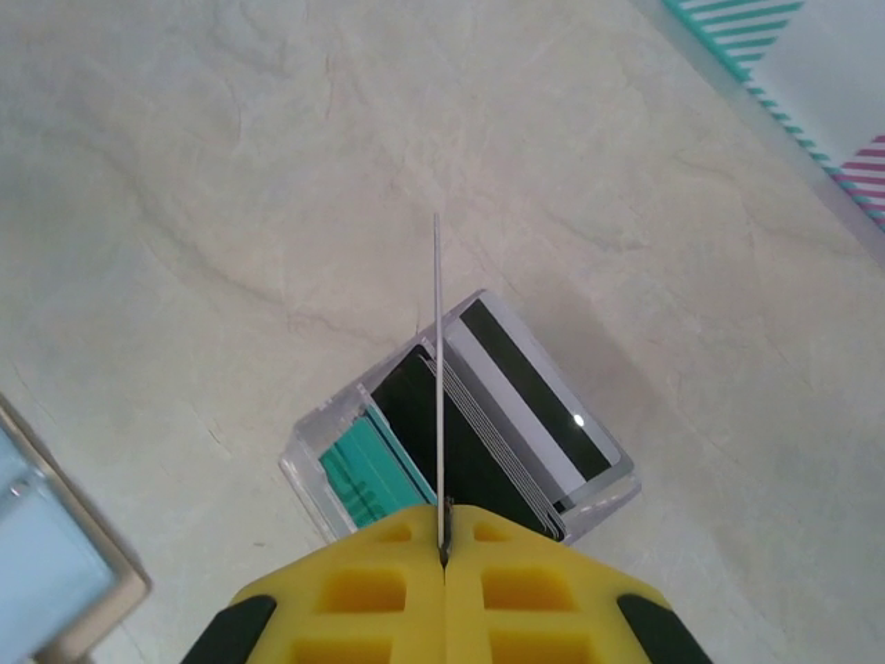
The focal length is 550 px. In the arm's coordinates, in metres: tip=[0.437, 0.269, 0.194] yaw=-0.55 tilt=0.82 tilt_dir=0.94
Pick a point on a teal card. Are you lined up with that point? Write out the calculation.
Teal card: at (362, 477)
Spot straight below the gripper: (412, 537)
Offset right in the image ≈ -0.022 m
Offset up in the image ≈ 0.025 m
Image right, in the arm's axes = (cos(yaw), sin(yaw)) = (cos(-0.55), sin(-0.55)) = (0.853, -0.523)
Image up, in the arm's axes = (-sin(yaw), cos(yaw)) = (0.523, 0.853)
Move = offset right · image right + offset up · image up = -0.022 · (0.853, -0.523) + 0.025 · (0.523, 0.853) = (-0.006, 0.033) m
Goal = tip + move = (0.437, 0.269) + (-0.006, 0.033) = (0.431, 0.302) m
Length of the move = √((-0.006)² + 0.033²) = 0.034 m
Lined up (within 0.02 m)? 0.034 ≥ 0.02, so no
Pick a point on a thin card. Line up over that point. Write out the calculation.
Thin card: at (487, 415)
Spot straight below the gripper: (412, 537)
Offset right in the image ≈ 0.028 m
Offset up in the image ≈ 0.046 m
Image right, in the arm's axes = (cos(yaw), sin(yaw)) = (cos(-0.55), sin(-0.55)) = (0.853, -0.523)
Image up, in the arm's axes = (-sin(yaw), cos(yaw)) = (0.523, 0.853)
Move = offset right · image right + offset up · image up = 0.028 · (0.853, -0.523) + 0.046 · (0.523, 0.853) = (0.048, 0.025) m
Goal = tip + move = (0.437, 0.269) + (0.048, 0.025) = (0.485, 0.294) m
Length of the move = √(0.048² + 0.025²) = 0.054 m
Already lined up (within 0.02 m)? 0.054 ≥ 0.02, so no
